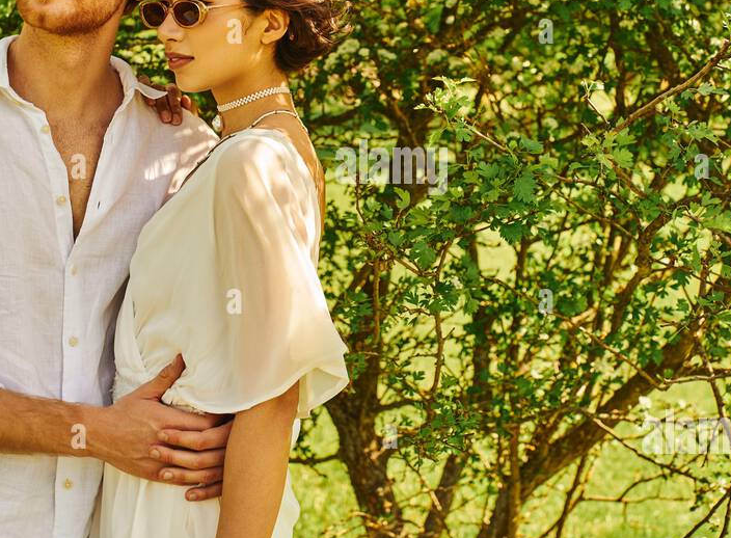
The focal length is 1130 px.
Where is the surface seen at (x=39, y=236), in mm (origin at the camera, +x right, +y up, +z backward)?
(-725, 74, -2530)

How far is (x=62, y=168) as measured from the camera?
2575mm

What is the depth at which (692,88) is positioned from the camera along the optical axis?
3480 millimetres

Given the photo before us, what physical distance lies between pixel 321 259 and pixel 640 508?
3.81 meters

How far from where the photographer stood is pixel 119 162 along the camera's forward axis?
265 cm

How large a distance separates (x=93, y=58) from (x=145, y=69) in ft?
4.61

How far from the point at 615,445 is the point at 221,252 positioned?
6055mm

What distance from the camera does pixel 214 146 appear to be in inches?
108

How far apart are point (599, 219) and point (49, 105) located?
1.66 metres

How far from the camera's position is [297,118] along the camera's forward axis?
2.59 meters

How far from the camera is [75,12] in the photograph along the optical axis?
261 centimetres

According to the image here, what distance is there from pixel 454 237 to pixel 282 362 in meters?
1.06

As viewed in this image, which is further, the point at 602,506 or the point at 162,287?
the point at 602,506

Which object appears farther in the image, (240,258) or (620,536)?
(620,536)

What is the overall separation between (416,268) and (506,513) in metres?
1.97

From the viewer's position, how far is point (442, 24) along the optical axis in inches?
169

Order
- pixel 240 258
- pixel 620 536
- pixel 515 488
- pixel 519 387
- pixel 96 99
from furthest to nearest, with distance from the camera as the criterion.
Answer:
pixel 620 536, pixel 515 488, pixel 519 387, pixel 96 99, pixel 240 258

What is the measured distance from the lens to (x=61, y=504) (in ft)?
8.27

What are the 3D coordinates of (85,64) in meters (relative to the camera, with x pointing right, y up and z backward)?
(-0.67, 0.49, -2.71)

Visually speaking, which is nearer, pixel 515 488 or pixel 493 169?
pixel 493 169

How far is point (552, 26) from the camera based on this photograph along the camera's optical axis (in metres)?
4.25

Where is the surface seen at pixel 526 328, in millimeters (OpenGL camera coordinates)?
(639, -235, -4459)

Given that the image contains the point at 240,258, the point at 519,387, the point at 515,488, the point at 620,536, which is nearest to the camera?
the point at 240,258
